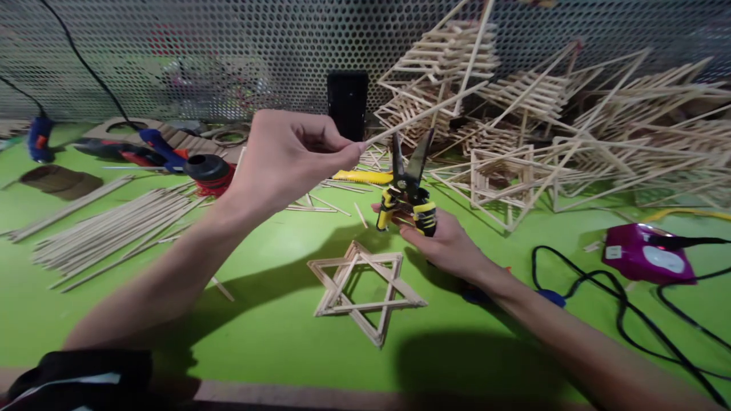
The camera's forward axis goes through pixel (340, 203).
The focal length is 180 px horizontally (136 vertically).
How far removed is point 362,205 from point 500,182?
0.291 meters

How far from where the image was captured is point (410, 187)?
0.581ft

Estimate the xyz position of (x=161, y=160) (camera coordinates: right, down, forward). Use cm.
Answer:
(-34.8, -11.0, 34.7)

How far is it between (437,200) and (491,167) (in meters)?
0.126

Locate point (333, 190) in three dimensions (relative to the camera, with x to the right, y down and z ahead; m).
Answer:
(-0.014, -0.032, 0.347)

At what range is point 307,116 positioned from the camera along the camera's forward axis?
12.4cm

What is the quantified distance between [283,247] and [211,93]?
26.77 inches

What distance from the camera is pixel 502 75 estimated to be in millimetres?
282

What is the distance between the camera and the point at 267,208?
4.69 inches

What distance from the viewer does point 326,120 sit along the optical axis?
0.132 metres

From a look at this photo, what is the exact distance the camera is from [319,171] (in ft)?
0.417

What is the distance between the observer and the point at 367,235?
29.2 centimetres

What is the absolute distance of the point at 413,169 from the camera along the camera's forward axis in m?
0.165

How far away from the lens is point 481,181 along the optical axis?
1.073 ft

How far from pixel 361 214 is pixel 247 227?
212mm

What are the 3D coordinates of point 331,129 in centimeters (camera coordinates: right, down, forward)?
(-0.7, -7.4, 13.4)
